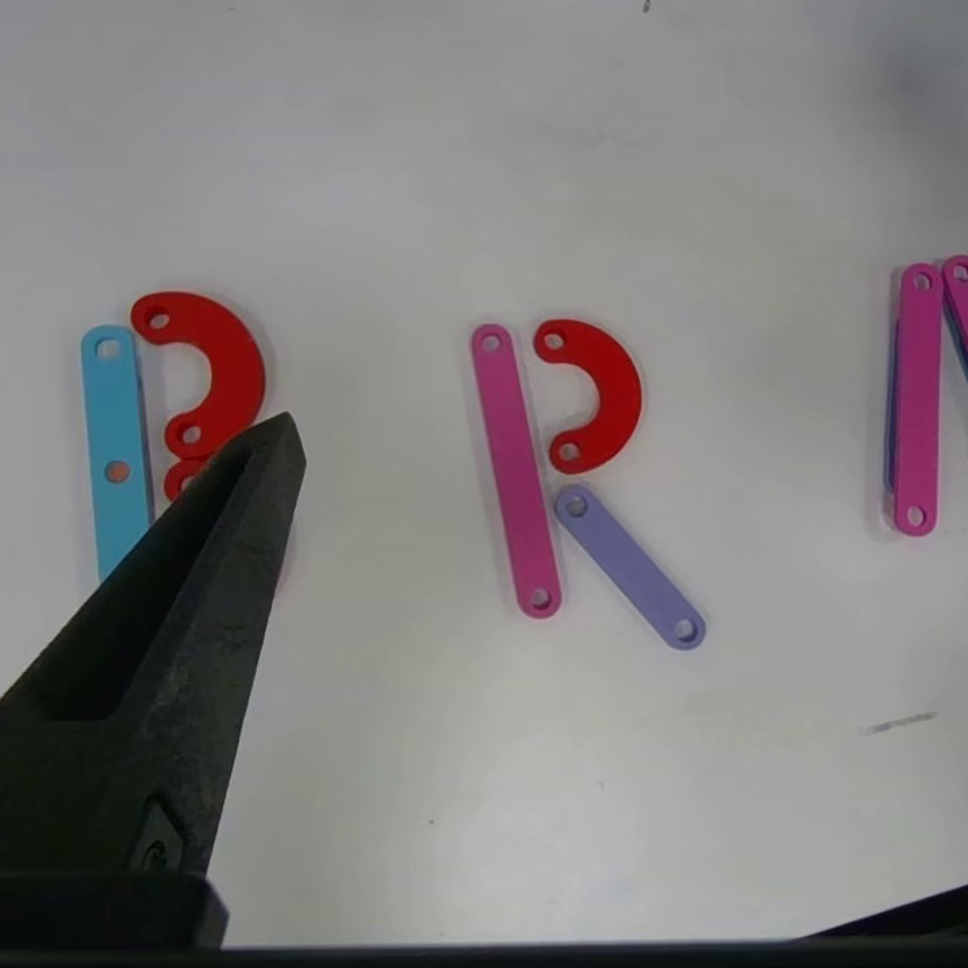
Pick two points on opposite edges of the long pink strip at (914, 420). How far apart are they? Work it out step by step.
True span ≈ 13.2 cm
Edge pixels: (912, 535), (919, 264)
Apparent span = √((919 - 912)² + (535 - 264)²) = 271 px
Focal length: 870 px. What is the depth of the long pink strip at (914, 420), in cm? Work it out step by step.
Distance = focal length × true span / apparent span = 870 × 13.2 / 271 = 42.4 cm
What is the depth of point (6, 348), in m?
0.354
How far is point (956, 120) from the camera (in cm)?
44.4
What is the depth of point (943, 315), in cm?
42.1
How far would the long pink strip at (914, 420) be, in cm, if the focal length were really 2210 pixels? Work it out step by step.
Distance = focal length × true span / apparent span = 2210 × 13.2 / 271 = 107.6 cm
